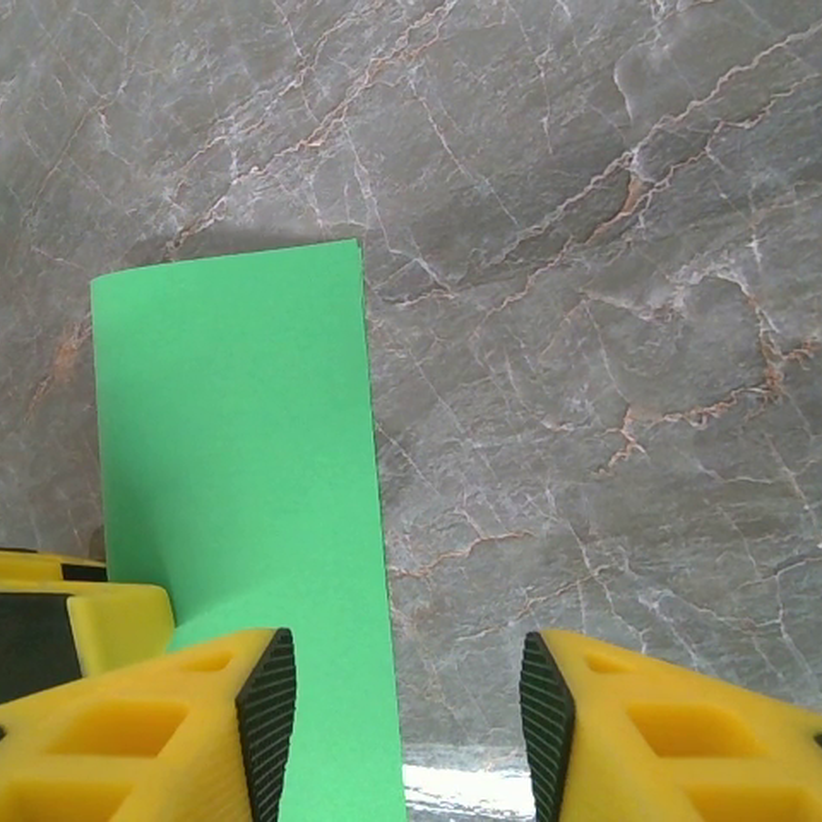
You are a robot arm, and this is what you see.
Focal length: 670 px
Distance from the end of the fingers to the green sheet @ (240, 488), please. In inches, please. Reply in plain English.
Straight-line range from the fingertips to the green sheet @ (240, 488): 4.4 inches.
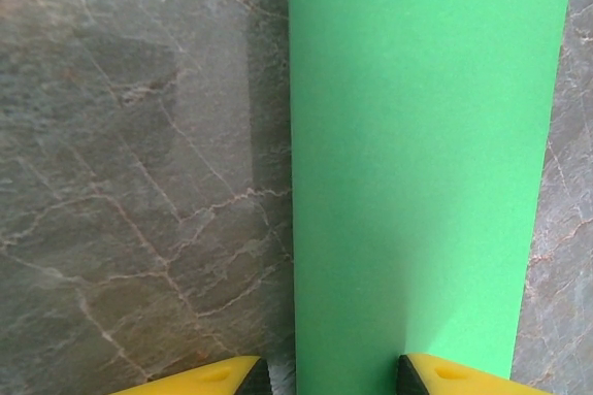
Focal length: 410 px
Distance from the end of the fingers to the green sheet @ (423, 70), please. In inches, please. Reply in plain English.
Straight-line range from the fingertips to the green sheet @ (423, 70): 2.7 inches.
